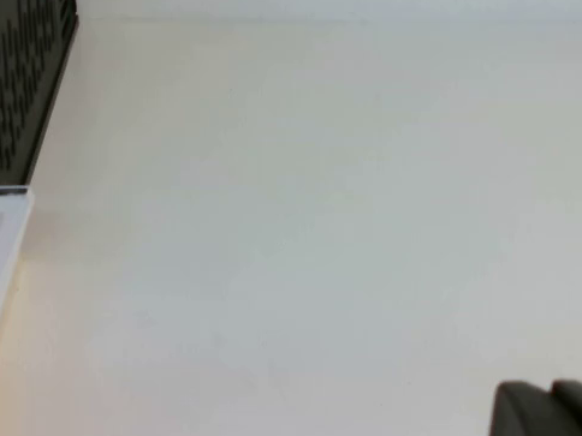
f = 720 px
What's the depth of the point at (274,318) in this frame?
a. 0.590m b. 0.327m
b.
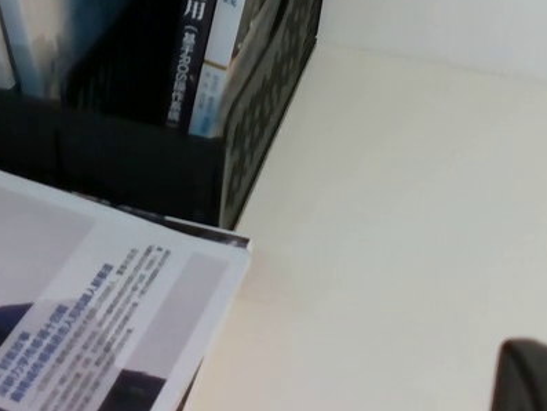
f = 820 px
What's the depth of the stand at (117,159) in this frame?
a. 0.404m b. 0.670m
a.
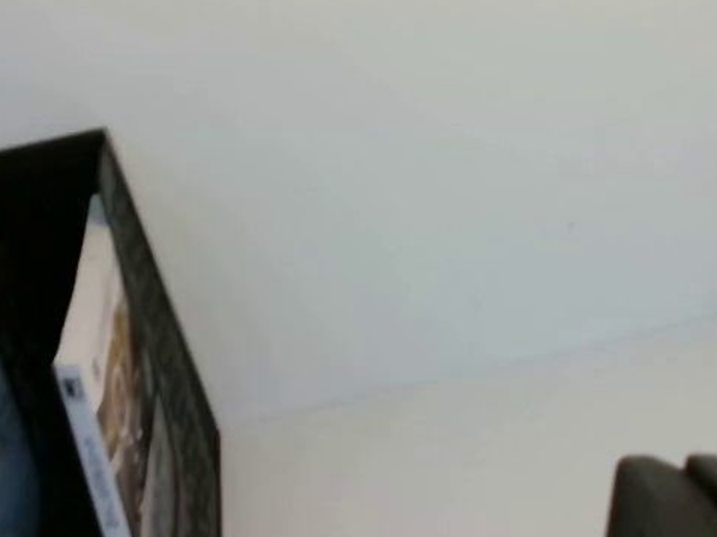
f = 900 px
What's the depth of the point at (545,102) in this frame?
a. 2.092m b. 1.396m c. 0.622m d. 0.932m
c.
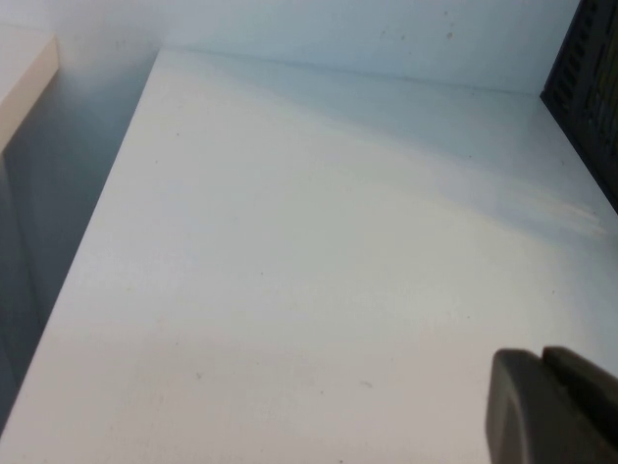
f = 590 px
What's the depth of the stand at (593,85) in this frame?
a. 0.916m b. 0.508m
b.
